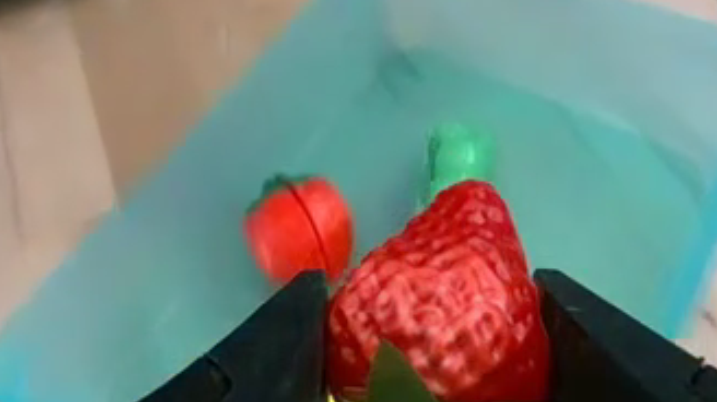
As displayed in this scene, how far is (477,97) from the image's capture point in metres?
0.346

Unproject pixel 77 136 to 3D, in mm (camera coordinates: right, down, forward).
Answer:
(-142, -33, 358)

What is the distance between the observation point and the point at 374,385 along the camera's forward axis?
8.5 cm

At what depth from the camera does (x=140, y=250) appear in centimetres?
26.2

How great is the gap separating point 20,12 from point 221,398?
416 mm

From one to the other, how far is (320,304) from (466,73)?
0.281 metres

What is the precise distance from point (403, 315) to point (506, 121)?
0.263m

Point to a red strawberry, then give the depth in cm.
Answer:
(440, 311), 8.7 cm

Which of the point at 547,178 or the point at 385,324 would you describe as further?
the point at 547,178

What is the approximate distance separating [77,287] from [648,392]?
214 millimetres

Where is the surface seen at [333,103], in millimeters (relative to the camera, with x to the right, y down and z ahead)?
(-12, -47, 339)

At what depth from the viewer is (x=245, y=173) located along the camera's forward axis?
0.301m

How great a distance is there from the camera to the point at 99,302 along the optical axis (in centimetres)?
25.6

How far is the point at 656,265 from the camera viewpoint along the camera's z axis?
291 mm

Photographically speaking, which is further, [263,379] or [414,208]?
[414,208]

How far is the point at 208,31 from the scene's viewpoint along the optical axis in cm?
39.1

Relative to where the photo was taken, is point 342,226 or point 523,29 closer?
point 342,226

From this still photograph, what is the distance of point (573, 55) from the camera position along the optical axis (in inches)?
12.50
